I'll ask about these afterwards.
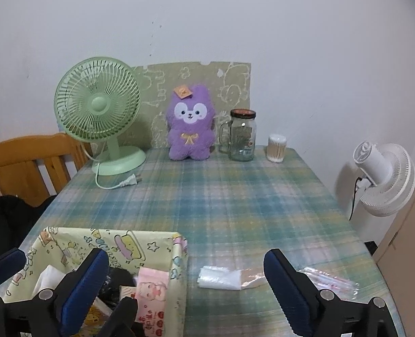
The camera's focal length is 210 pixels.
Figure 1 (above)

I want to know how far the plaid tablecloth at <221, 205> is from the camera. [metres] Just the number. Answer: 0.422
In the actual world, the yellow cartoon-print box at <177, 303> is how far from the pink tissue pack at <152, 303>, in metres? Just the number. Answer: 0.060
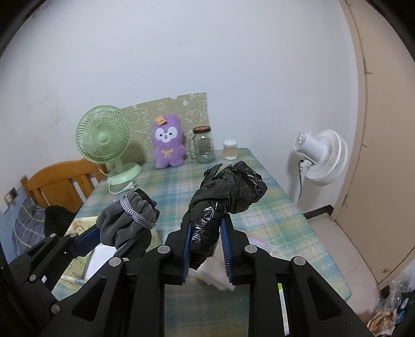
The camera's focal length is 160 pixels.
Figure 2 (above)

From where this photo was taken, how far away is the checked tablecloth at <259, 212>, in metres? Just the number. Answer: 0.378
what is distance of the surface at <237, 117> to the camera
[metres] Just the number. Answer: 0.685
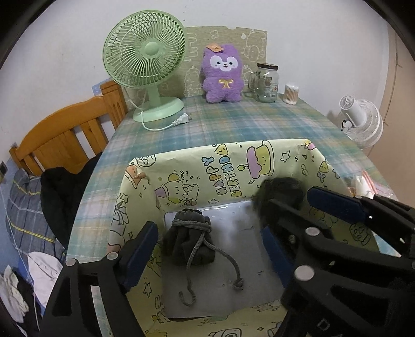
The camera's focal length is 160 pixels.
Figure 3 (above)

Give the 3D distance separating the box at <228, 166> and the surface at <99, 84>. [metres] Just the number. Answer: 0.608
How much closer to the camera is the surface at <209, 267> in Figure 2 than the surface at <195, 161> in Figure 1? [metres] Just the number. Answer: 0.377
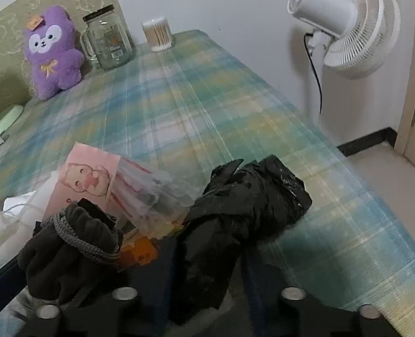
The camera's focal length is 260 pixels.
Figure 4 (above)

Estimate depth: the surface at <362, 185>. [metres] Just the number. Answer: 0.160
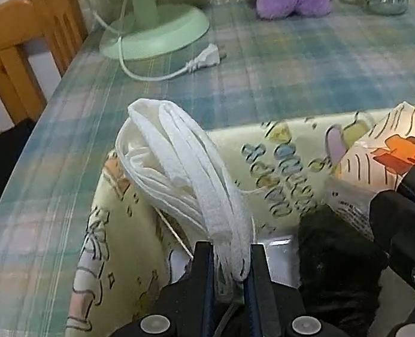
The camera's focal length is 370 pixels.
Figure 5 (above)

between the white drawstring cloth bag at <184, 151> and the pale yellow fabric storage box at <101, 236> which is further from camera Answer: pale yellow fabric storage box
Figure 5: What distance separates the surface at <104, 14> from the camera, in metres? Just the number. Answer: 0.603
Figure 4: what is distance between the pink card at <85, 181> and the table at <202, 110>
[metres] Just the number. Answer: 0.155
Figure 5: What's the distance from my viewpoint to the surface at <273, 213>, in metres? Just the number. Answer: 0.214
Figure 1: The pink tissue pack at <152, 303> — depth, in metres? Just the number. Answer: 0.188
